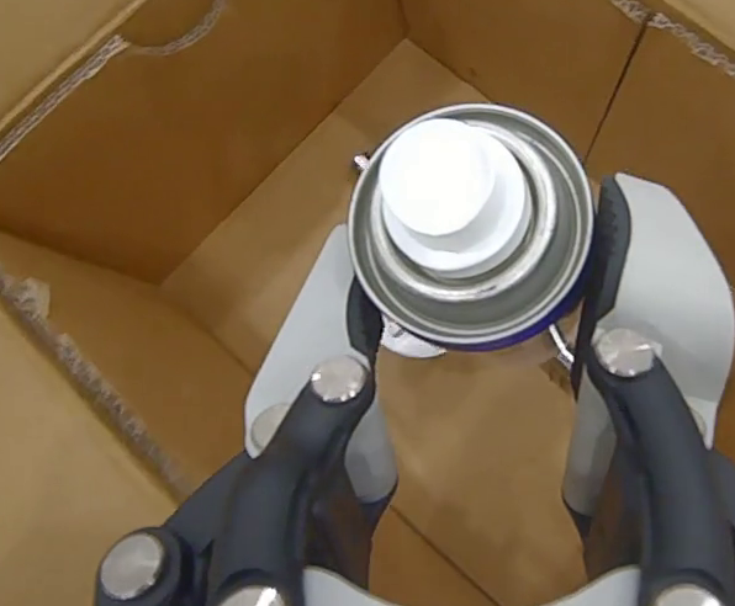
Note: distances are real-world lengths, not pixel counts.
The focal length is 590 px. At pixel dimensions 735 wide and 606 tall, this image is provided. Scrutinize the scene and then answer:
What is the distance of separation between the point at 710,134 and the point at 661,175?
59 mm

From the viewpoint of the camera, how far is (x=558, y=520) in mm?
318

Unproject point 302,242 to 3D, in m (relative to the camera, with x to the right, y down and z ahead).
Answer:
(-0.040, -0.031, 0.369)

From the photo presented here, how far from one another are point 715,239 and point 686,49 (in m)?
0.134

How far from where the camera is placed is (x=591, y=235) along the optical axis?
0.097 meters

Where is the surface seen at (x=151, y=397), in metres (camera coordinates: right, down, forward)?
(-0.075, 0.034, 0.237)

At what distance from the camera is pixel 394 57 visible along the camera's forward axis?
1.231 feet

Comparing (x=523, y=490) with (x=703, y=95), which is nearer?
(x=703, y=95)

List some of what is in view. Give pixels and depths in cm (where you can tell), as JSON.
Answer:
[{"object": "spray can", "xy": [469, 240], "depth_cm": 9.3}, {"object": "box floor", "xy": [313, 233]}]

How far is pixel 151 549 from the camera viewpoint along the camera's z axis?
81 mm

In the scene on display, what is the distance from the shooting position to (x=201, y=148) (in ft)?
1.035

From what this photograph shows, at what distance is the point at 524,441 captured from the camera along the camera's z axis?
12.85 inches

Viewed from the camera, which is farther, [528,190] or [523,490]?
[523,490]

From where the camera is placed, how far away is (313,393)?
3.68 inches

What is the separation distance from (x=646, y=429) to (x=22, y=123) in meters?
0.243

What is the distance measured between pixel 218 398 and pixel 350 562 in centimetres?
21.1

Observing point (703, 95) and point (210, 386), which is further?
point (210, 386)

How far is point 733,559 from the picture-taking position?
0.062 metres
